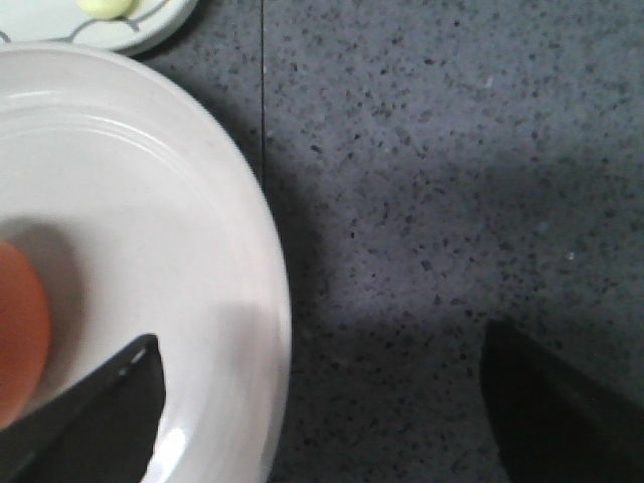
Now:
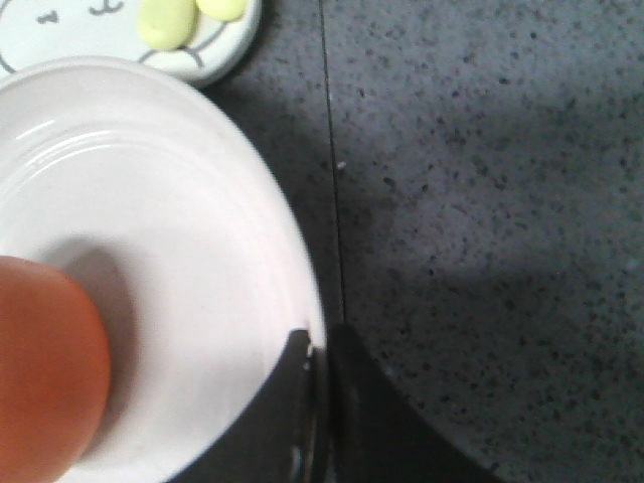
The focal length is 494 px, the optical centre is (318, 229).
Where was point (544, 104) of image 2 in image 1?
[464, 82]
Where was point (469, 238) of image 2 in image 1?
[390, 203]
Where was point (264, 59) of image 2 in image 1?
[202, 33]
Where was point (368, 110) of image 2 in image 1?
[300, 82]
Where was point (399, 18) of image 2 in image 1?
[335, 3]
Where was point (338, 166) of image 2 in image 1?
[268, 134]
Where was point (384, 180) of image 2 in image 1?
[312, 148]
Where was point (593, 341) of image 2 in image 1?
[505, 302]
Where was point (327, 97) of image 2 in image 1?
[261, 69]
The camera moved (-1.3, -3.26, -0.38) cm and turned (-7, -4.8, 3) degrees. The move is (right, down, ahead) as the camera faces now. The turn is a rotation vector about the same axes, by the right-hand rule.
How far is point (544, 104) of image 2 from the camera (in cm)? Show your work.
In image 1: (464, 82)
Lens distortion: small
Corrected for the turn = (464, 82) rotated by (7, 4.8, -3) degrees = (508, -1)
Disparity in y = -1 - 104 = -105 px
Pixels from centre = -1 - 229 = -230 px
Depth = (focal length * move down - pixels from centre * move ahead) / disparity = (494 * (-3.26) - (-230) * (-0.38)) / (-105) = (-1610.44 - 87.4) / (-105) = -1697.84 / (-105) = 16.2 cm
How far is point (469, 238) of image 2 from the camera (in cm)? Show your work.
In image 1: (390, 203)
Lens distortion: small
Corrected for the turn = (390, 203) rotated by (7, 4.8, -3) degrees = (431, 136)
Disparity in y = 136 - 238 = -102 px
Pixels from centre = 136 - 229 = -93 px
Depth = (focal length * move down - pixels from centre * move ahead) / disparity = (494 * (-3.26) - (-93) * (-0.38)) / (-102) = (-1610.44 - 35.34) / (-102) = -1645.78 / (-102) = 16.1 cm
